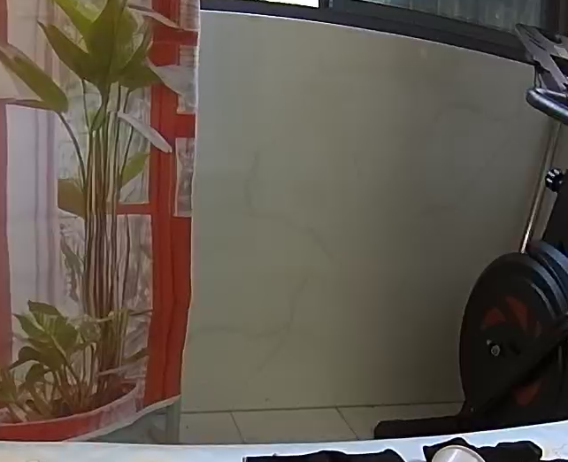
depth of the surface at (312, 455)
60.8cm.
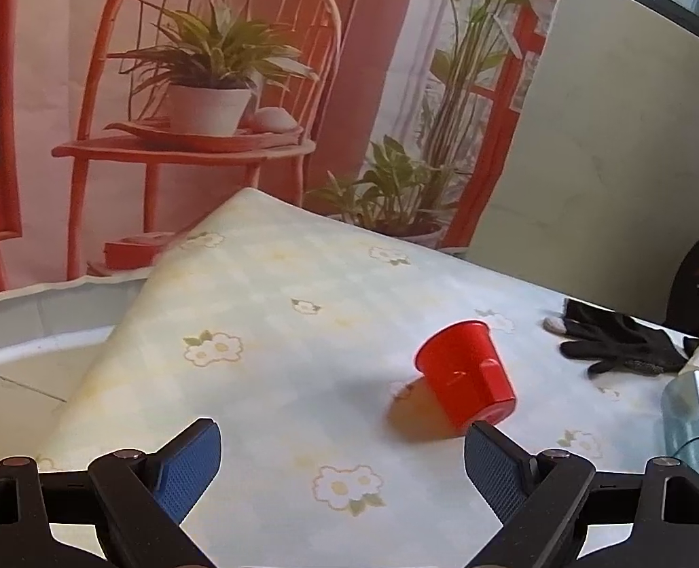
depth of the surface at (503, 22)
92.6cm.
